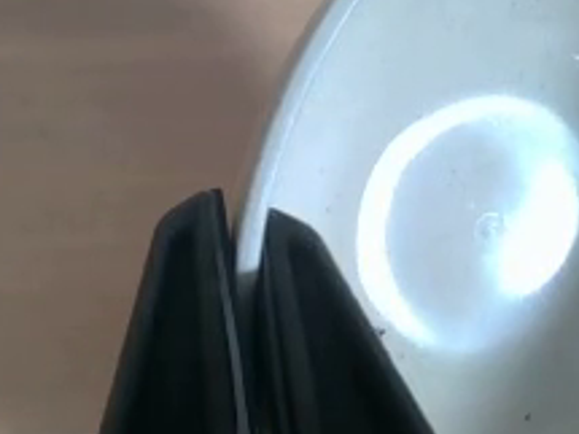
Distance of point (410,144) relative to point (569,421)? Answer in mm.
~64 mm
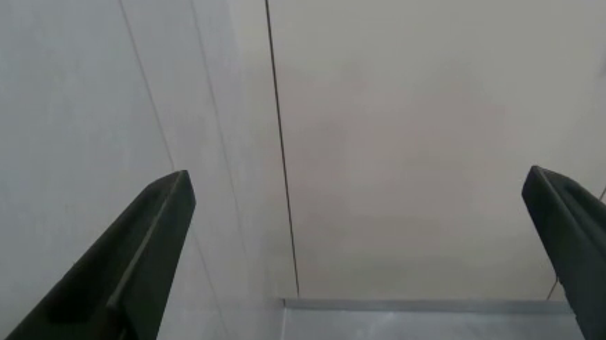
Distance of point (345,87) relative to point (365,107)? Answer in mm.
~32 mm
